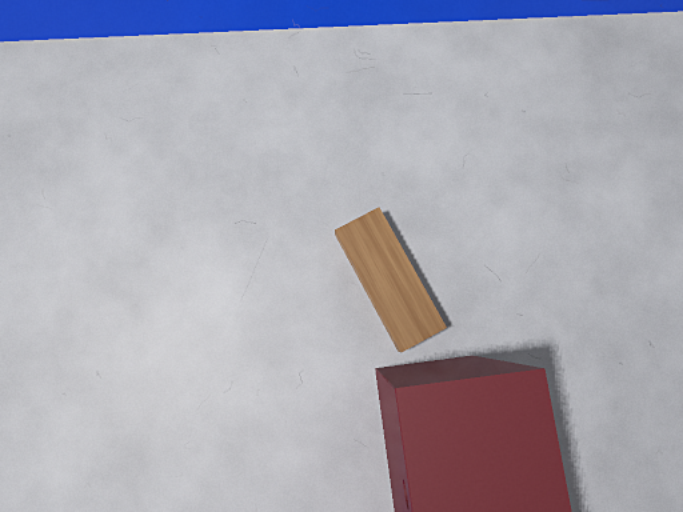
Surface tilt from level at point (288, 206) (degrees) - 0 degrees
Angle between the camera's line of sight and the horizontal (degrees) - 81 degrees
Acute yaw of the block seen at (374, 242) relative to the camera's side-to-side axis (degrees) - 62 degrees
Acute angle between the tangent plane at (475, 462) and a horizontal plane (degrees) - 0 degrees
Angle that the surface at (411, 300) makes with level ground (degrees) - 0 degrees
